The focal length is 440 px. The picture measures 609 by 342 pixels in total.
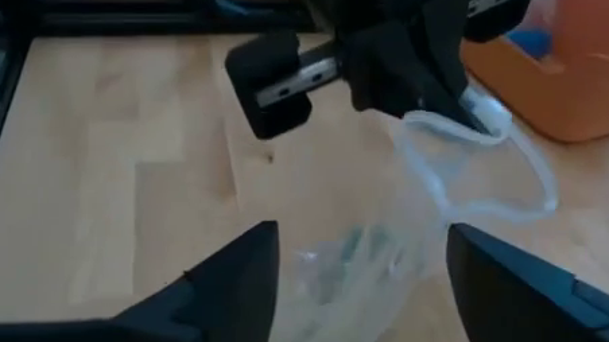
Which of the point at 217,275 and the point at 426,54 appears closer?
the point at 217,275

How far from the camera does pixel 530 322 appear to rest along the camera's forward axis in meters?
0.070

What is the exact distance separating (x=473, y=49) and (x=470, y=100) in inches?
15.75

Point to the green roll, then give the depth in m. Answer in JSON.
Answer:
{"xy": [357, 253], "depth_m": 0.366}

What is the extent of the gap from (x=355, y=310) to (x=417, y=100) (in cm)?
18.0

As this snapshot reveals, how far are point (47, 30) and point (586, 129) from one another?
648 millimetres

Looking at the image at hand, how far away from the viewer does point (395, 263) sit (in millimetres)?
364

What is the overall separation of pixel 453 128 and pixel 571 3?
20.77 inches

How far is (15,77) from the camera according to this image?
478 mm

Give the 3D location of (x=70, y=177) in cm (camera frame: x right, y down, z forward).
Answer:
(-20.4, 0.5, 39.0)

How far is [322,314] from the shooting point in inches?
12.81

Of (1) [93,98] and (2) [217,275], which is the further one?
(1) [93,98]

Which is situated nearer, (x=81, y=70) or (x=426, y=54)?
(x=426, y=54)

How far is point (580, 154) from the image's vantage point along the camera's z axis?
49.5cm

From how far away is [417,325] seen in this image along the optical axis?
32.7 centimetres

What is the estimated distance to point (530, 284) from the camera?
0.231ft

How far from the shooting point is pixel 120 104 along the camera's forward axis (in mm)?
464

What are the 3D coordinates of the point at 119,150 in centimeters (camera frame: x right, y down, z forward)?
(-17.4, -2.0, 41.8)
